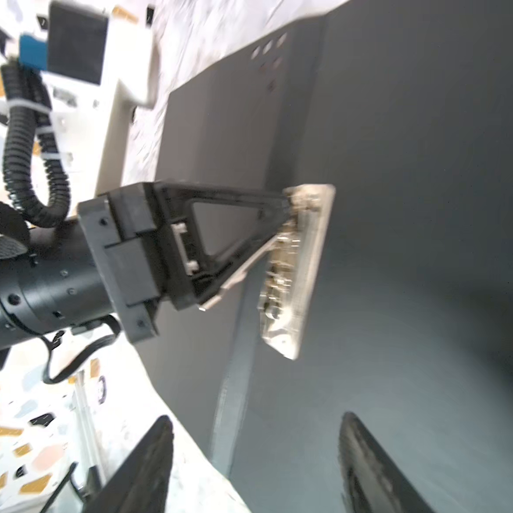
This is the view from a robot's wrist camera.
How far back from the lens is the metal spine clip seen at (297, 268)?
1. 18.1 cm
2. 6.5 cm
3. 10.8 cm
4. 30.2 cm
1. 18.1 cm
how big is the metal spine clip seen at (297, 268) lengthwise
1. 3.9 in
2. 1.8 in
1. 3.9 in
